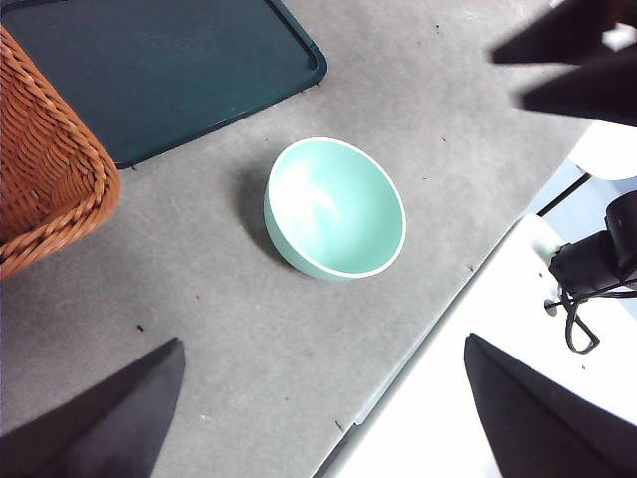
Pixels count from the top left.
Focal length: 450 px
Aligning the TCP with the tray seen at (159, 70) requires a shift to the left.
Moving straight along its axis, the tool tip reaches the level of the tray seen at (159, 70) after 0.307 meters.
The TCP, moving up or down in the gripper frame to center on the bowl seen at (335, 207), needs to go 0.048 meters down.
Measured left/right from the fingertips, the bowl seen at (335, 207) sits 0.008 meters to the right.
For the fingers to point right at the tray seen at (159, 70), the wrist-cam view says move up.
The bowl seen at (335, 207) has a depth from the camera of 0.418 meters.
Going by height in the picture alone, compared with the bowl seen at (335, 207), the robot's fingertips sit lower.
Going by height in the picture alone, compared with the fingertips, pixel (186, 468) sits lower.
